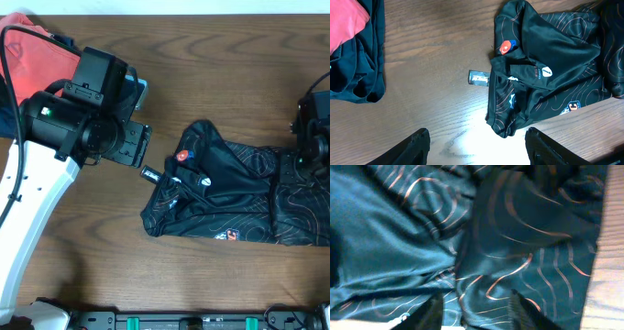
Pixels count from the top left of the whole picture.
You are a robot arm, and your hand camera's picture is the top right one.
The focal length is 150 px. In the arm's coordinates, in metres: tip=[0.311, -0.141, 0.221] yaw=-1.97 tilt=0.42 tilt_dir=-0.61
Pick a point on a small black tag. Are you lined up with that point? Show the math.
Small black tag: at (479, 77)
Spot straight below the gripper: (467, 93)
Error right in the picture ≈ 0.025 m
Error up in the picture ≈ 0.034 m
Picture right, in the arm's axes = (cos(yaw), sin(yaw)) = (cos(-1.97), sin(-1.97)) = (-0.389, -0.921)
Picture up, in the arm's axes = (-sin(yaw), cos(yaw)) = (0.921, -0.389)
Move = error right * picture right + error up * picture up = 0.025 * (-0.389, -0.921) + 0.034 * (0.921, -0.389) = (0.022, -0.036) m
Target = tip + move = (0.311, -0.141) + (0.022, -0.036) = (0.333, -0.177) m
Length of the move = sqrt(0.022^2 + (-0.036)^2) = 0.042 m
Lined up (within 0.02 m)? 0.042 >= 0.02, so no
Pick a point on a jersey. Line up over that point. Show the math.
Jersey: at (546, 68)
Spot straight below the gripper: (467, 93)
Error right in the picture ≈ 0.157 m
Error up in the picture ≈ 0.054 m
Picture right, in the arm's axes = (cos(yaw), sin(yaw)) = (cos(-1.97), sin(-1.97)) = (-0.389, -0.921)
Picture up, in the arm's axes = (-sin(yaw), cos(yaw)) = (0.921, -0.389)
Move = error right * picture right + error up * picture up = 0.157 * (-0.389, -0.921) + 0.054 * (0.921, -0.389) = (-0.011, -0.166) m
Target = tip + move = (0.311, -0.141) + (-0.011, -0.166) = (0.300, -0.307) m
Length of the move = sqrt((-0.011)^2 + (-0.166)^2) = 0.166 m
Lined up to begin with (within 0.02 m)? 0.166 >= 0.02, so no
